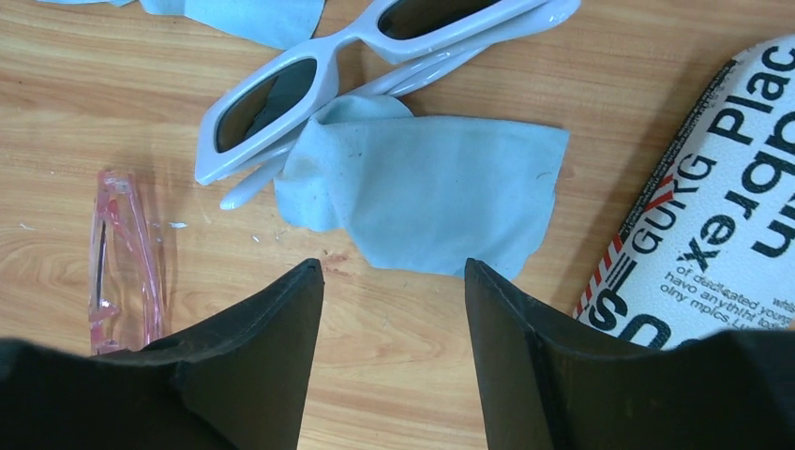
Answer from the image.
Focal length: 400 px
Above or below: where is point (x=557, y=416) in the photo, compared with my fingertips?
below

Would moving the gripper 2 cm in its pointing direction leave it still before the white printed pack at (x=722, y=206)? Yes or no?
no

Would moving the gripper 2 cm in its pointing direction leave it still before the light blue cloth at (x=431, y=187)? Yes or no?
yes

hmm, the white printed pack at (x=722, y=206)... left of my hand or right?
right

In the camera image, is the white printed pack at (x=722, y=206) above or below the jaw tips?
above

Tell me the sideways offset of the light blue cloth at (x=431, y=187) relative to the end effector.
right: 0.8 in

